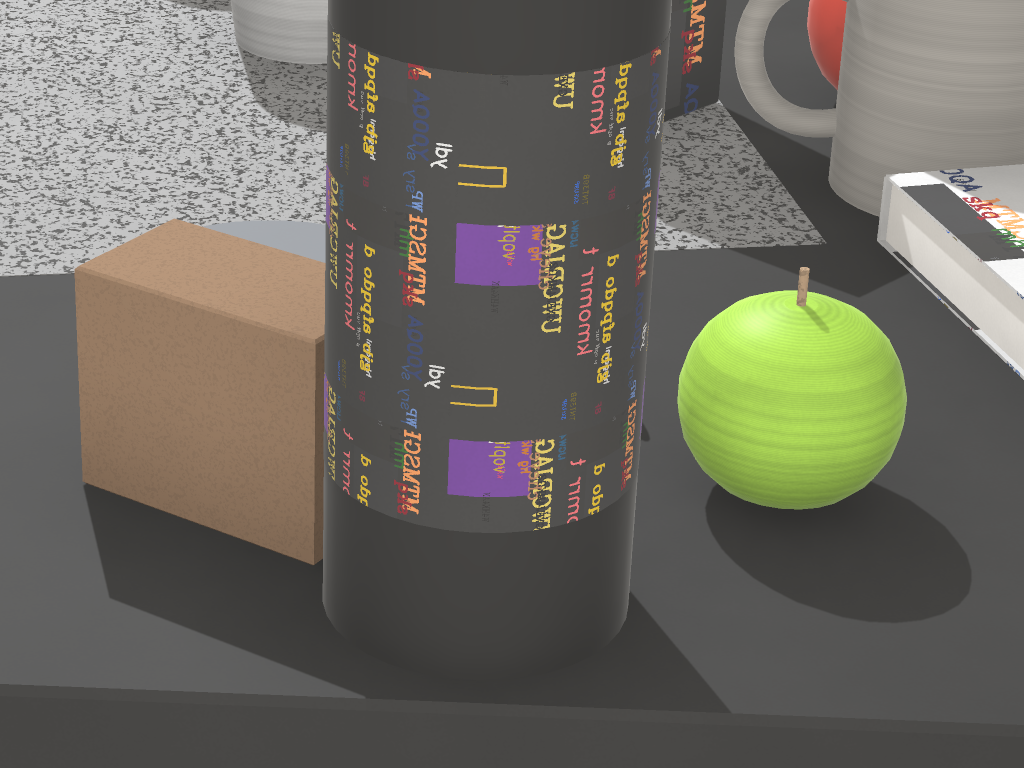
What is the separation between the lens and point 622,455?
0.588 m

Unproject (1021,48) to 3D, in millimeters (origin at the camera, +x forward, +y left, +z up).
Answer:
(826, -167, 110)

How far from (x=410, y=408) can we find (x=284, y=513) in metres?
0.082

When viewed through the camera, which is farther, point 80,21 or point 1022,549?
point 80,21

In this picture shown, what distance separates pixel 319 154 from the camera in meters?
0.890

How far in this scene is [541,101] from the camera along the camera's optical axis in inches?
20.91

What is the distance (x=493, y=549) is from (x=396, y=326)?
2.29 inches

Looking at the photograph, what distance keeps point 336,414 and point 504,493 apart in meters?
0.045

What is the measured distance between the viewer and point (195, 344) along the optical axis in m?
0.630

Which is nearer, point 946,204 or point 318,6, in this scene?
point 946,204

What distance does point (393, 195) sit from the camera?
0.547 metres

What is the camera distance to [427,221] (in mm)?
545

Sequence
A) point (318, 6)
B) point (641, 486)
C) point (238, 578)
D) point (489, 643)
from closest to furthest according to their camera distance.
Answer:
point (489, 643), point (238, 578), point (641, 486), point (318, 6)

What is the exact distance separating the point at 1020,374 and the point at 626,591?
192mm

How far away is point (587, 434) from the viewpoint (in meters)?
0.574

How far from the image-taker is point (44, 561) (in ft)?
2.082

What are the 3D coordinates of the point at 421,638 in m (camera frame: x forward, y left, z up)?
(0.592, 0.021, -0.060)
